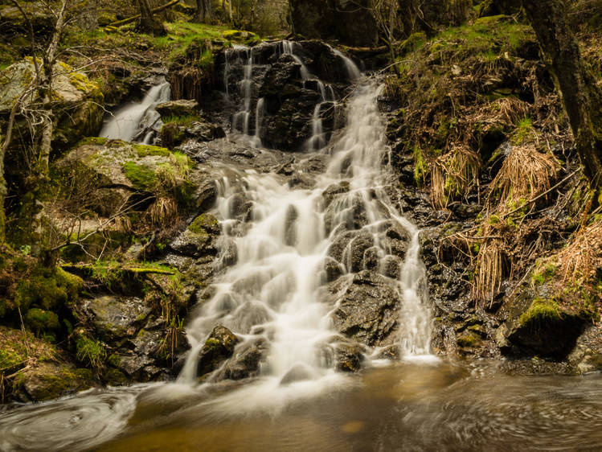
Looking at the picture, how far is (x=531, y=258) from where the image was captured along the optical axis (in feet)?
15.0

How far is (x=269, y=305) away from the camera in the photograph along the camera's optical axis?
5734 mm

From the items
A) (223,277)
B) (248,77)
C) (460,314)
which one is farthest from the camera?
(248,77)

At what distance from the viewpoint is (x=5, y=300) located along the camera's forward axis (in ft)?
13.9

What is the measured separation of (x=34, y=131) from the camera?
14.6 feet

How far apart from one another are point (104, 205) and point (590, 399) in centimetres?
716

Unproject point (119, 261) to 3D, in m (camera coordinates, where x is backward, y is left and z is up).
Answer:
(-5.63, 2.84, -0.56)

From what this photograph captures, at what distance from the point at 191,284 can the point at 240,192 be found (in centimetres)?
262

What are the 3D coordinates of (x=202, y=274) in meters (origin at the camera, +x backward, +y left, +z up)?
(-6.19, 1.68, -0.83)

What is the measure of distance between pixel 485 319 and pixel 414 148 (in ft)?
13.8

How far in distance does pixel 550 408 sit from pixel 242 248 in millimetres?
5050

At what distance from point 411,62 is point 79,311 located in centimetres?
881

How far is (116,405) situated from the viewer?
390 cm

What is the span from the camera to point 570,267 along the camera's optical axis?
3.96 m

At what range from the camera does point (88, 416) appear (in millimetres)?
3638

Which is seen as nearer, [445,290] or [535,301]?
[535,301]

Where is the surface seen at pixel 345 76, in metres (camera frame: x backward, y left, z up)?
(-12.49, -1.53, 5.19)

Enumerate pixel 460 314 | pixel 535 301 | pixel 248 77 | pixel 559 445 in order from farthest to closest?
pixel 248 77 > pixel 460 314 > pixel 535 301 > pixel 559 445

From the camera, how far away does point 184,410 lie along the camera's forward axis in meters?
3.74

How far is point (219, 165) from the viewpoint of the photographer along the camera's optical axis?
8.87 m

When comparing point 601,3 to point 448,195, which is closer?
point 448,195

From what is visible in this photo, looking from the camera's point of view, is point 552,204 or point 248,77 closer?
point 552,204

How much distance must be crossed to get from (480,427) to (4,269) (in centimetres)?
519
